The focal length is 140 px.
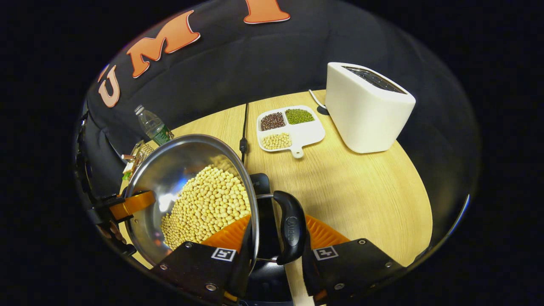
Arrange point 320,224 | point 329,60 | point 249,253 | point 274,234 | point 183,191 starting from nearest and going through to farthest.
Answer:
point 249,253
point 320,224
point 274,234
point 183,191
point 329,60

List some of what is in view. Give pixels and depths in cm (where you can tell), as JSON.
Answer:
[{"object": "pot", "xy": [191, 191], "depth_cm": 20.5}, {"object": "toaster", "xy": [368, 108], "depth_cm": 14.9}, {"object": "counter", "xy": [361, 191], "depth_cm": 18.5}, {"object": "divided dish", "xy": [291, 129]}]

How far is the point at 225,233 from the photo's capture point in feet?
0.298

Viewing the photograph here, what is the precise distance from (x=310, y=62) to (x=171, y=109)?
0.619 metres

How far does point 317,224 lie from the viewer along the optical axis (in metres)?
0.105

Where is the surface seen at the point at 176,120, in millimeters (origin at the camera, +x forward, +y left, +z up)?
(502, 461, 198)

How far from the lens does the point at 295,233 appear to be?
8.9cm

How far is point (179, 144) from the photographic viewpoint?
0.187m

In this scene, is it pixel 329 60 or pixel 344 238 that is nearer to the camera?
pixel 344 238

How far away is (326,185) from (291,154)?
0.095m

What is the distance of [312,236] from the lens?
0.285ft

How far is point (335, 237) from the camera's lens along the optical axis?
3.09 inches

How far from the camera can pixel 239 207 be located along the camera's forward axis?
0.166 metres

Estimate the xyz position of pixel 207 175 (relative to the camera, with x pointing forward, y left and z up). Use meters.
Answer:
(0.216, 0.114, -0.037)

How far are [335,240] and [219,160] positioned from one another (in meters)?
0.191

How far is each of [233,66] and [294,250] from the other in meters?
0.549

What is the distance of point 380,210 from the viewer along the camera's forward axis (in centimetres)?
15.4

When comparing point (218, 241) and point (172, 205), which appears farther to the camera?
point (172, 205)
